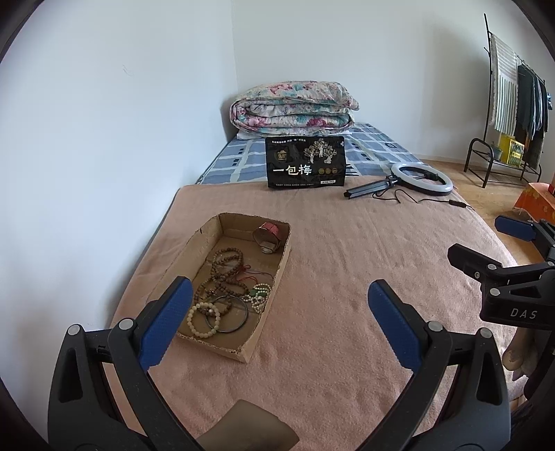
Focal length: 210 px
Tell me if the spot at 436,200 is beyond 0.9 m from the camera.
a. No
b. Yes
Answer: a
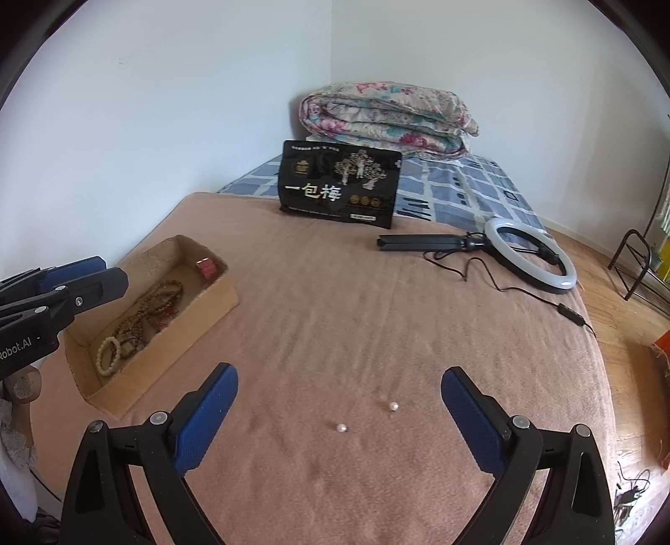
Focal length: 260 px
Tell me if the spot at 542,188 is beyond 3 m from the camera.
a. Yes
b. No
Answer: b
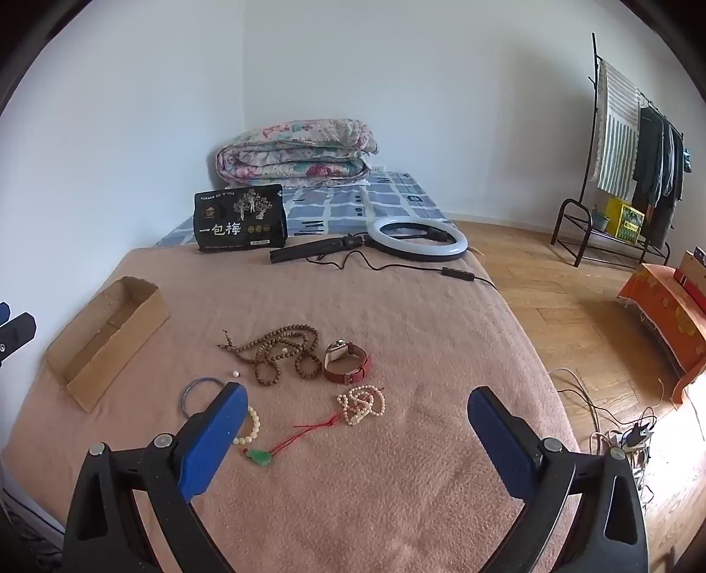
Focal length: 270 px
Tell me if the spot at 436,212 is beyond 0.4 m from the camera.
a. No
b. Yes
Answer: b
